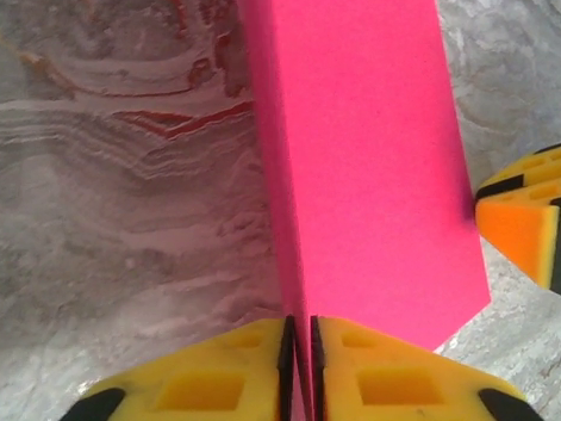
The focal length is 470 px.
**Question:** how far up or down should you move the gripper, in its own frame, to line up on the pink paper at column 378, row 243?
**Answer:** Down: 30 millimetres

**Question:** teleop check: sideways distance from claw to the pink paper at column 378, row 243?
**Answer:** Right: 29 millimetres

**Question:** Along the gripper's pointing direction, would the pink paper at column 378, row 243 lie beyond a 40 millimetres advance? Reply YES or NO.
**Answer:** YES

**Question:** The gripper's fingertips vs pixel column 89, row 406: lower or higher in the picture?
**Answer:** Higher

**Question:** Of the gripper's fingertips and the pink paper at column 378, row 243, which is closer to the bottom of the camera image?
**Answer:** The gripper's fingertips

